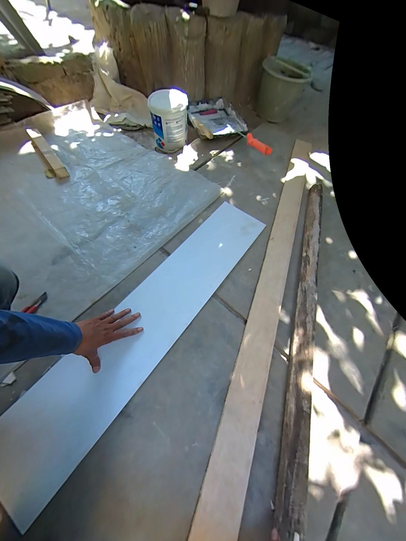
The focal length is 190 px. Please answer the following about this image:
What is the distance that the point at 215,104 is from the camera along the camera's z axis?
1122 millimetres

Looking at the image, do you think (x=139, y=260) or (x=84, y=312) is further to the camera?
(x=139, y=260)

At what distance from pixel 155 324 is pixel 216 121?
3.802ft

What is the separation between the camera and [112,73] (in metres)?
1.021

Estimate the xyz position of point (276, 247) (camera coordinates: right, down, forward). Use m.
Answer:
(0.278, -0.089, 0.713)

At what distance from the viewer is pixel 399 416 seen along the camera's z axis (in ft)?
1.589

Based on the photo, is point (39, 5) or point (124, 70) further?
point (39, 5)

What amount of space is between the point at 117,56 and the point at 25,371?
139.8 centimetres

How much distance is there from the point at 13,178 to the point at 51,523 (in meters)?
1.098

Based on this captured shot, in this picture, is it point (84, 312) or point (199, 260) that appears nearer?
point (84, 312)

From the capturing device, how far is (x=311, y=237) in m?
0.702

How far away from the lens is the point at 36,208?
70.5 cm

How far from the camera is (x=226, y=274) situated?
2.139ft

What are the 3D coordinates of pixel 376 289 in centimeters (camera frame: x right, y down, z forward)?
(60.6, 6.6, 65.7)

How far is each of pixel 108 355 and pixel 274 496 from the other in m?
0.492

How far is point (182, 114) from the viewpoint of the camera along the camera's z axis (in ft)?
2.829

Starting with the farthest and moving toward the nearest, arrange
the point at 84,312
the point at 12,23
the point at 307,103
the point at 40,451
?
the point at 307,103 > the point at 12,23 > the point at 84,312 > the point at 40,451

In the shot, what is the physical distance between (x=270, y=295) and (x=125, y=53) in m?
1.503

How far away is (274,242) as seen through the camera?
0.721m

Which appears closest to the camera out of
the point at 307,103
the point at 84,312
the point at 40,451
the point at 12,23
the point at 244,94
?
the point at 40,451

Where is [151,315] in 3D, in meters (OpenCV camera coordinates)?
(-0.157, 0.136, 0.569)

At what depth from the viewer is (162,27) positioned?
0.941 meters

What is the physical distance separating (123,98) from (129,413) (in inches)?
60.22
